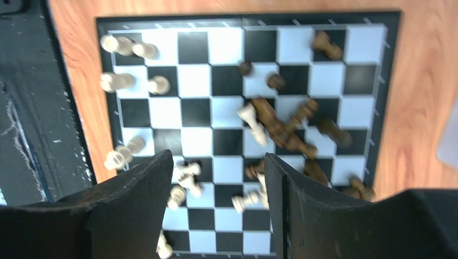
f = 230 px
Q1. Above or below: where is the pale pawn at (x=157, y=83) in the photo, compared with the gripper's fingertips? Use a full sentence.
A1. In the photo, the pale pawn at (x=157, y=83) is above the gripper's fingertips.

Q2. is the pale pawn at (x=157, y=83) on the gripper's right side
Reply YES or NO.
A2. NO

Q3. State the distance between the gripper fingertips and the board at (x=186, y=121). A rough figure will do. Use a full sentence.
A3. The gap from the gripper tips to the board is around 100mm.

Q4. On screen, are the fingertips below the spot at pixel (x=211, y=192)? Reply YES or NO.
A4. NO.

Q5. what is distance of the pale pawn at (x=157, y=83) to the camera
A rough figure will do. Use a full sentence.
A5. The distance from the camera to the pale pawn at (x=157, y=83) comes out to 212mm.

